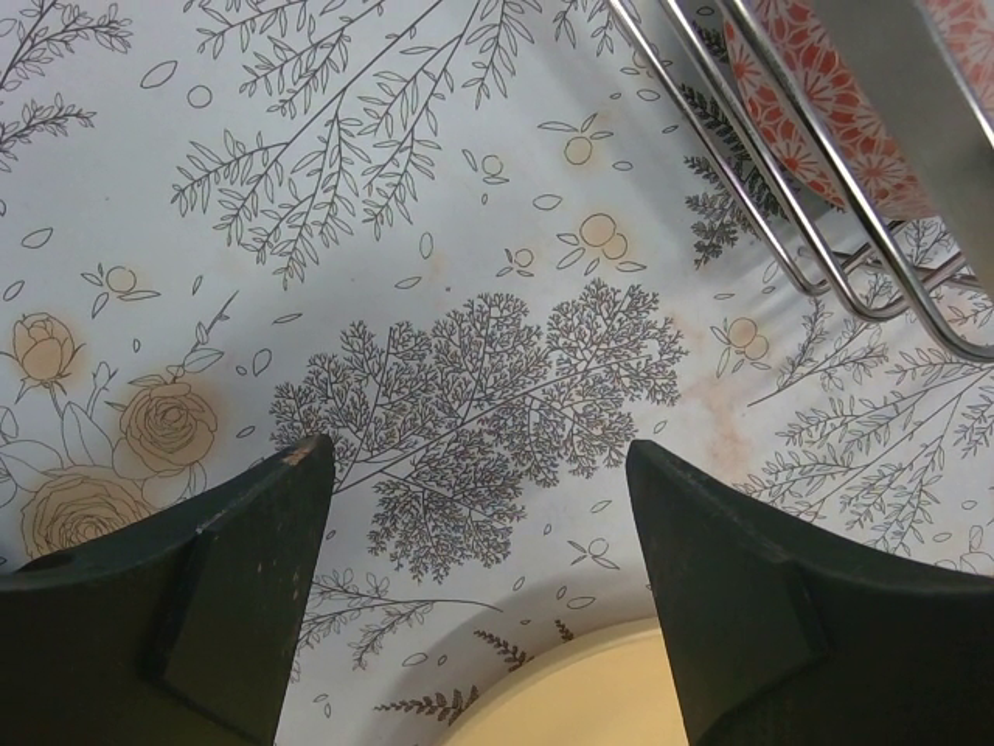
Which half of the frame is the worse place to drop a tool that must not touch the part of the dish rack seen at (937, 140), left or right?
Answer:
right
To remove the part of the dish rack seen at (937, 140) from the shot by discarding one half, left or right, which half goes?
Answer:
right
